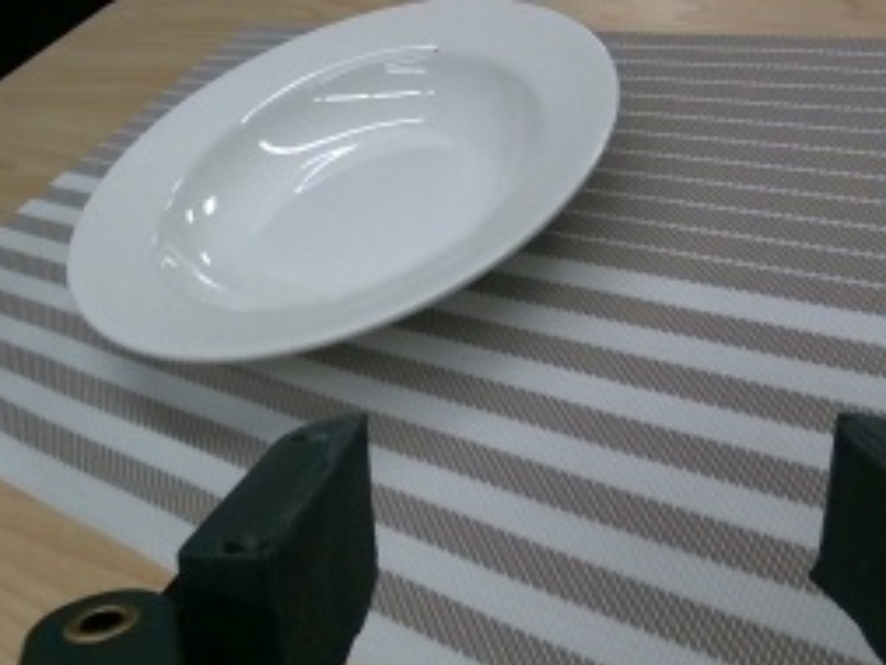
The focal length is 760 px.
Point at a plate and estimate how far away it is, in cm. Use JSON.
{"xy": [337, 166], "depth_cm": 32.6}
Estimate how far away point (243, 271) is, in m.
0.30
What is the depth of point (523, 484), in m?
0.21
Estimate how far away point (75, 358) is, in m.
0.30
